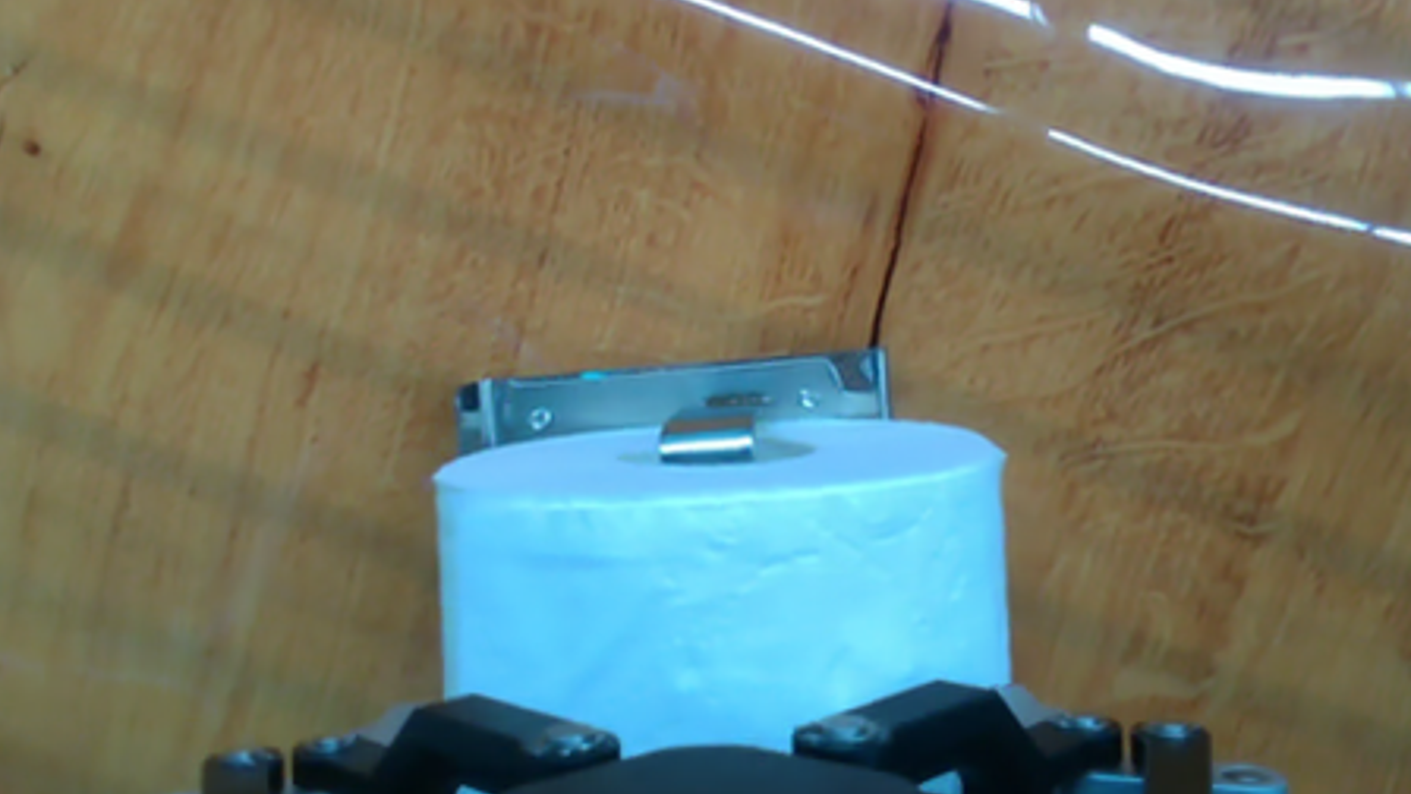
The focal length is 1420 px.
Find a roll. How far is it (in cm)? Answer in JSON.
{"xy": [691, 603], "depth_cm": 22.6}
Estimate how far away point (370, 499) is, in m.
0.34
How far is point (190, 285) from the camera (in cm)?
34.1
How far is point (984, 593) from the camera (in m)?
0.25
